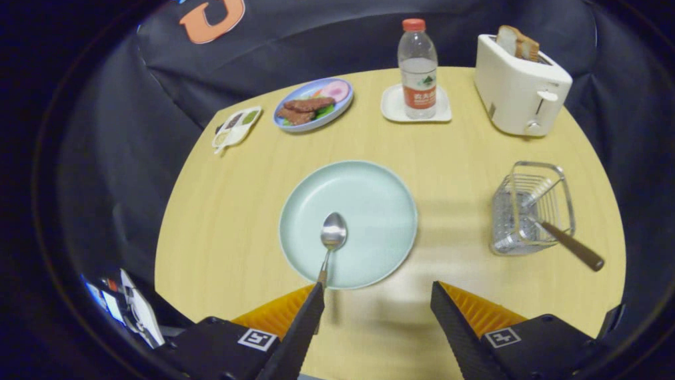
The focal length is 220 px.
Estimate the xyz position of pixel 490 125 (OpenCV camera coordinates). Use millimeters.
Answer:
(281, -146, 313)

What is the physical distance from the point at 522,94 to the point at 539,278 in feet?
1.007

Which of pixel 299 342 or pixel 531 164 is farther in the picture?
pixel 531 164

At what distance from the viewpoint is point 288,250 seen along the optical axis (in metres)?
0.299

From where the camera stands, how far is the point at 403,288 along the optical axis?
0.779 feet

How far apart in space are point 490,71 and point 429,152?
218 mm

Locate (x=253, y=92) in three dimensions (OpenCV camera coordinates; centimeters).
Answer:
(-36.1, -44.2, 73.3)

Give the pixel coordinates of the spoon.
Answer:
(331, 238)

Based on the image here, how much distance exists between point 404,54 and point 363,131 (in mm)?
190

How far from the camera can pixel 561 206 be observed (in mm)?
192

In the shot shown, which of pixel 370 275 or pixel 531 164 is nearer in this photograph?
pixel 531 164

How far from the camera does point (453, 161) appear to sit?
30.5 centimetres

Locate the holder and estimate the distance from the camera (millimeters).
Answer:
(532,208), 203 millimeters

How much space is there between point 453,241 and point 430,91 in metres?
0.276

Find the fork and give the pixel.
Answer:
[562, 233]

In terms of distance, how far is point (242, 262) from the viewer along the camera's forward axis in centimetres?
34.3

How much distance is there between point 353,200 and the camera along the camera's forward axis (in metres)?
0.321

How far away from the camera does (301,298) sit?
12.1 centimetres

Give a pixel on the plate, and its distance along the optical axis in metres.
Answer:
[373,217], 0.297 metres

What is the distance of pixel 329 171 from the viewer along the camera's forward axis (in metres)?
0.344

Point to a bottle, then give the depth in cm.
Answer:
[417, 70], 26.1 cm
